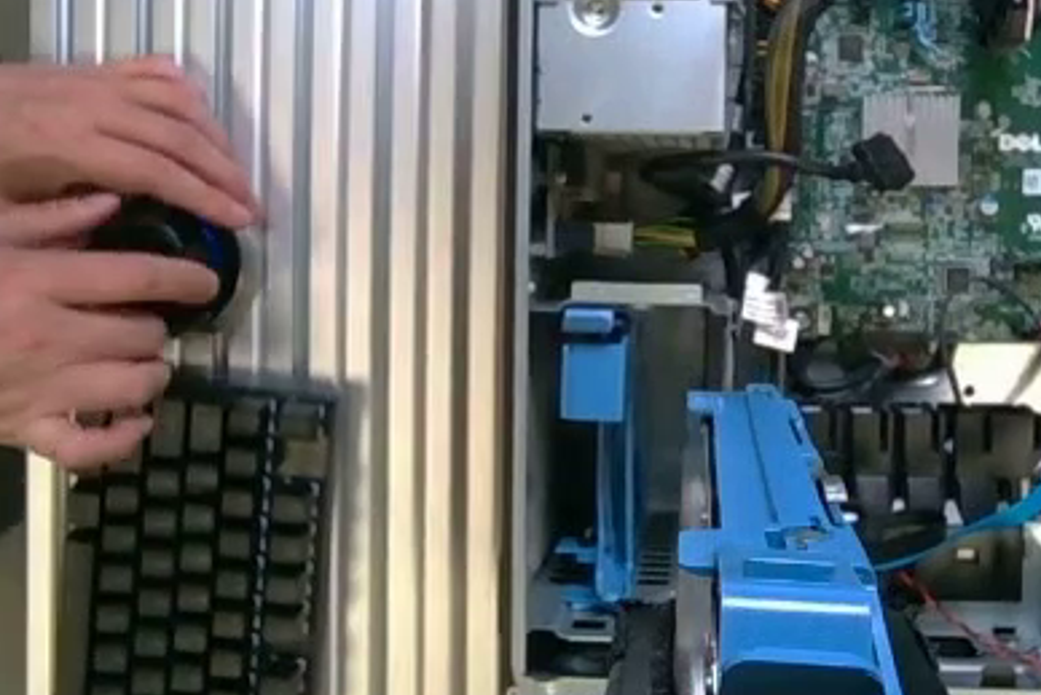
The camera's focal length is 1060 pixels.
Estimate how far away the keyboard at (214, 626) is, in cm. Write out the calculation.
True size ≈ 10.7 cm
Opposite edges: (88, 618), (313, 634)
Apparent size = √((313 − 88)² + (634 − 618)²) = 226 px
Distance = focal length × true size / apparent size = 1060 × 10.7 / 226 = 50.2 cm
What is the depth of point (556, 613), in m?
0.380
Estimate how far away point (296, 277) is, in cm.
52.8
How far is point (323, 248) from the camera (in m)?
0.527
